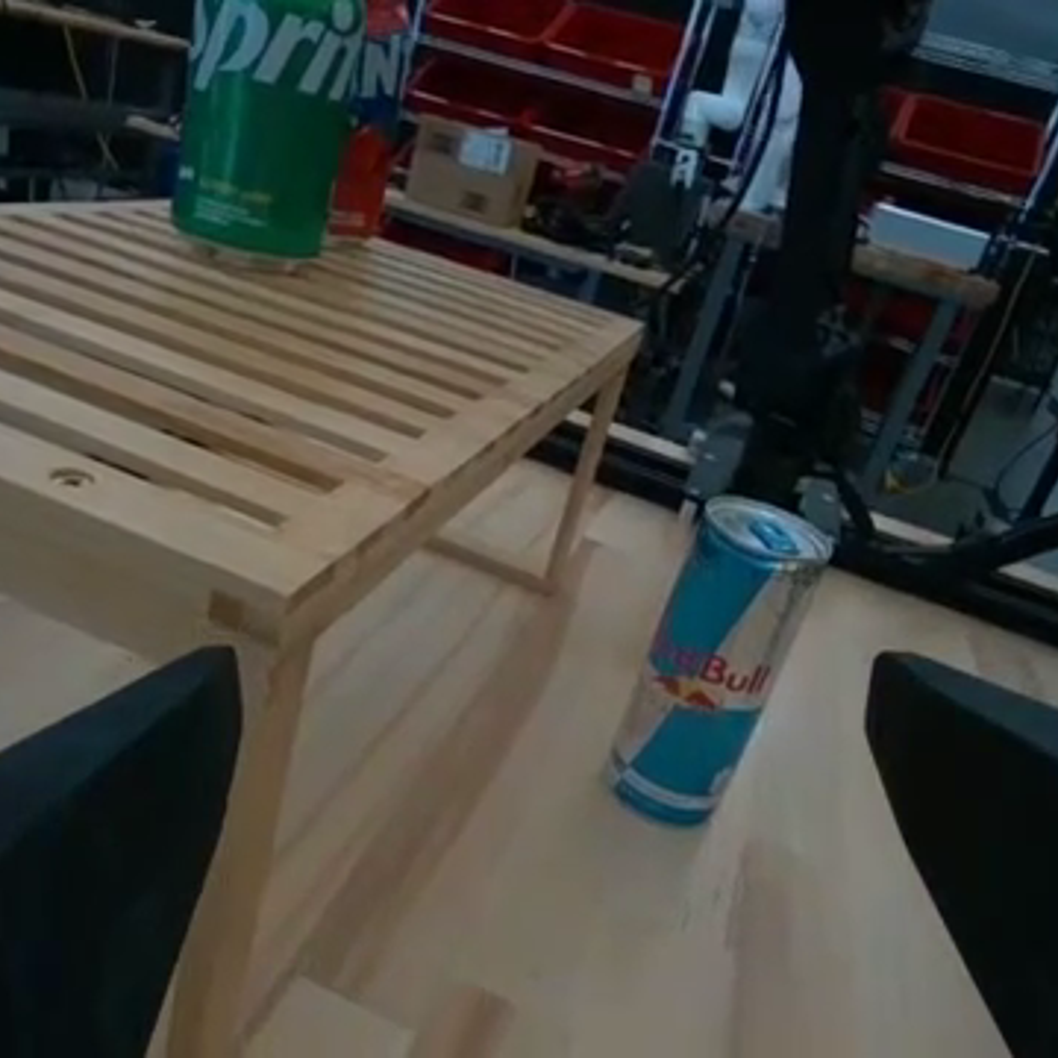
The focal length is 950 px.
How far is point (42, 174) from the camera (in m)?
3.350
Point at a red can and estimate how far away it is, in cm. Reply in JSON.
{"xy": [357, 216], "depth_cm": 48.9}
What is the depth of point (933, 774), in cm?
9.5
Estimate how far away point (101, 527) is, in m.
0.183
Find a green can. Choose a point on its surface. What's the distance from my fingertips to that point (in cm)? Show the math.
Where the fingertips would meet: at (578, 704), depth ≈ 11.0 cm
Green can: at (286, 104), depth ≈ 37.7 cm
Ahead = object depth - fingertip depth = 37.7 - 11.0 = 26.7 cm
Right of the fingertips ≈ -9.1 cm
Down from the fingertips ≈ -19.2 cm
Distance = √(ahead² + right² + down²) = √(26.7² + (-9.1)² + (-19.2)²) = 34.1 cm
